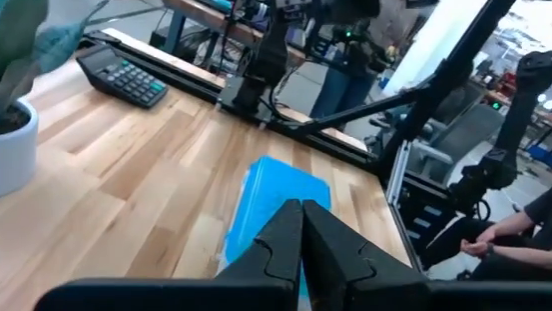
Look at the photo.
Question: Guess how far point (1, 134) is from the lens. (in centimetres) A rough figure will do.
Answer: 32 cm.

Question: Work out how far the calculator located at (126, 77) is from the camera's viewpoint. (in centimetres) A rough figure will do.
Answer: 63 cm.

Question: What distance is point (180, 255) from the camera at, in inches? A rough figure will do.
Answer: 15 in.

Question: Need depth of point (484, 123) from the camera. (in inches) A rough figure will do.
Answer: 89 in.

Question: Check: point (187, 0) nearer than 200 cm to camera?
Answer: Yes.

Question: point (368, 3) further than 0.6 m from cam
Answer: No.

